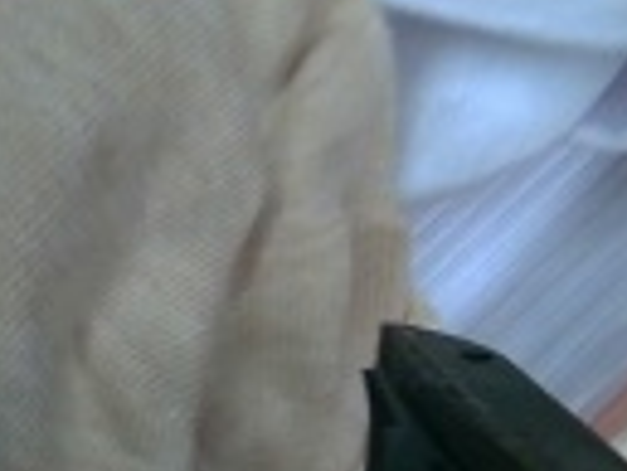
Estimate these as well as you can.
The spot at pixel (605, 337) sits 7 inches from the camera.
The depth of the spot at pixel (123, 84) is 4 inches.
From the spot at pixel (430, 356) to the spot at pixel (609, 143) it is 3 inches.
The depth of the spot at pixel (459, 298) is 7 inches.
